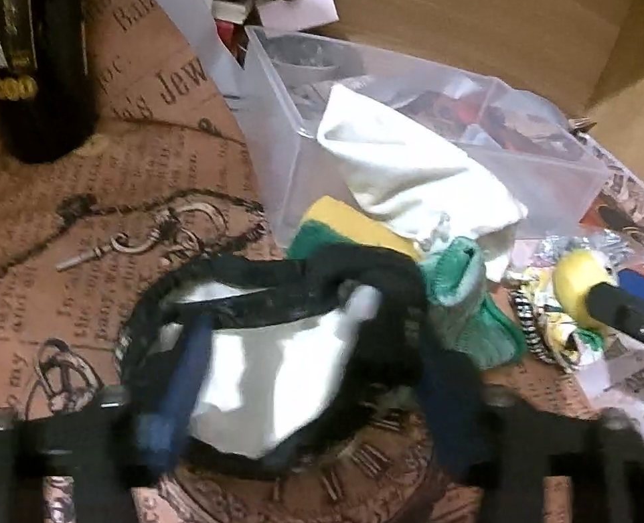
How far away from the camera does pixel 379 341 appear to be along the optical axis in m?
0.106

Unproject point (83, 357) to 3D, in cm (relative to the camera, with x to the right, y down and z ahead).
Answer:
(-9.2, 4.0, 13.8)

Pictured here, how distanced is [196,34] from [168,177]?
0.124 m

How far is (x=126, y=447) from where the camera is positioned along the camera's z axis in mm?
68

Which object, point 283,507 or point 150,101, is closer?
point 283,507

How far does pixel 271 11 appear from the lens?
322 mm

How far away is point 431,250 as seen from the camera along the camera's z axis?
0.173 m

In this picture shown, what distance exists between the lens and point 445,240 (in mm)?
167

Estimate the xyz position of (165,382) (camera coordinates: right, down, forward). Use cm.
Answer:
(-3.4, 2.7, 8.3)

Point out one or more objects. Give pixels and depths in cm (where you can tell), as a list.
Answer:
- black-edged white pouch (282, 369)
- green cloth (468, 315): 16.0 cm

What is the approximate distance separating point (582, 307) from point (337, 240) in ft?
0.474

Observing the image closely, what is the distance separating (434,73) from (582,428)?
1.113 feet

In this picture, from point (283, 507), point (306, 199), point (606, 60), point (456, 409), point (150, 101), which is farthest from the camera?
point (606, 60)

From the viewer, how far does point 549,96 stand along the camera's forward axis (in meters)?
0.500

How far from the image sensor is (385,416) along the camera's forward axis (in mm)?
160

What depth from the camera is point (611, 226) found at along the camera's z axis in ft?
1.228

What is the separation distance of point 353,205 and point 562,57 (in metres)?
0.479

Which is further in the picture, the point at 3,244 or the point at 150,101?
the point at 150,101
